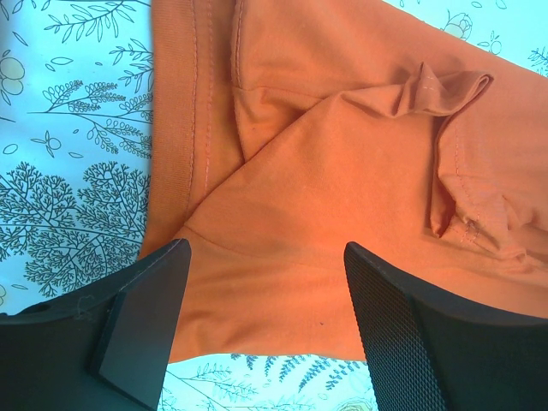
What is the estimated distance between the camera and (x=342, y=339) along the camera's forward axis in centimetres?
22.1

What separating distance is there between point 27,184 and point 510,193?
11.16 inches

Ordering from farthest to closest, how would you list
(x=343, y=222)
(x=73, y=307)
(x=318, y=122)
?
1. (x=343, y=222)
2. (x=318, y=122)
3. (x=73, y=307)

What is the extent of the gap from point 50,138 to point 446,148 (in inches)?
8.29

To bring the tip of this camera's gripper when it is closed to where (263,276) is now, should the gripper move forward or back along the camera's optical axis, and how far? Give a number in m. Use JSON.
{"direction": "forward", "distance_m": 0.046}

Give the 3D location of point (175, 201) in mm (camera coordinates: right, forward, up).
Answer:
(-49, 180, 4)

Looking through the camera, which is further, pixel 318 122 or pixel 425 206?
pixel 425 206

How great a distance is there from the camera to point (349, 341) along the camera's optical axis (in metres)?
0.22

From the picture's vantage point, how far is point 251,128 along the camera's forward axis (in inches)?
6.87

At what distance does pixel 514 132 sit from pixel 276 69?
154mm

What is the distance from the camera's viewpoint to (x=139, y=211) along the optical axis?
183 mm

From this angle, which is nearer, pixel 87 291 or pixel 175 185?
pixel 87 291

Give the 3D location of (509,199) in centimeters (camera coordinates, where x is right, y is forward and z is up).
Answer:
(15.8, 21.7, 0.6)

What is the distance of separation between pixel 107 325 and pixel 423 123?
18.4 cm

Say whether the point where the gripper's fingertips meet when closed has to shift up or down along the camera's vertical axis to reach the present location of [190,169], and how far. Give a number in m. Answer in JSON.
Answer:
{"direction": "up", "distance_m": 0.039}

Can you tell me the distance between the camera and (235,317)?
20.0 centimetres

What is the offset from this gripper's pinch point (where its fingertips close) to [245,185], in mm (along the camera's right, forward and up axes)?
(-10, 26, 30)

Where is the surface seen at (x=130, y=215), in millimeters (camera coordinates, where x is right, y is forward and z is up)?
(-74, 182, -4)

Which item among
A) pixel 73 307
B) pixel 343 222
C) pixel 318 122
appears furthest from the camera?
pixel 343 222

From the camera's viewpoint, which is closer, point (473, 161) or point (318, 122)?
point (318, 122)

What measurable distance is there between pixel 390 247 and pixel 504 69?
0.12 m

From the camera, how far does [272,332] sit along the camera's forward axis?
206 mm

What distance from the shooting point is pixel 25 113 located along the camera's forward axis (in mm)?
159

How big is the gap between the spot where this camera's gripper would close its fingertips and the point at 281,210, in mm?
37

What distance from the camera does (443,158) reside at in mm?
189

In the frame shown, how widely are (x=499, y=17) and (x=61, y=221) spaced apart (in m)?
0.27

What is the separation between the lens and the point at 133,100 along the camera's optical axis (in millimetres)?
168
